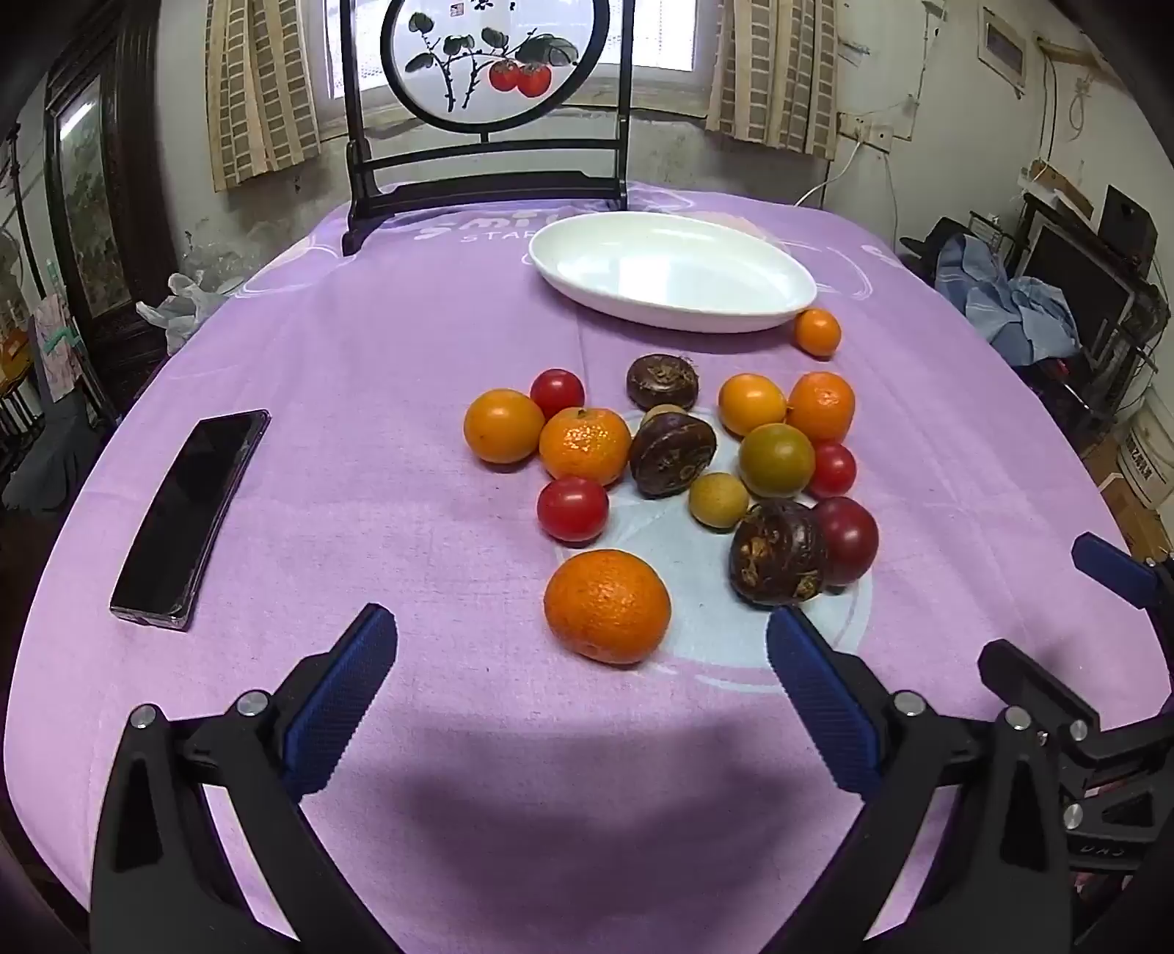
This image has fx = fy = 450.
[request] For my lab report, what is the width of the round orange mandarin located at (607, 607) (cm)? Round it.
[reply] 4 cm
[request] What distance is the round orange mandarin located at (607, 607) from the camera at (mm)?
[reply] 140 mm
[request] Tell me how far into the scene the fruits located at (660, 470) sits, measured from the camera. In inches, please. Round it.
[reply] 8 in
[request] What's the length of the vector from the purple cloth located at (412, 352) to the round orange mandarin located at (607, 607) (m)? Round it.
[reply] 0.24 m
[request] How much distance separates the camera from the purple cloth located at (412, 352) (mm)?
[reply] 291 mm
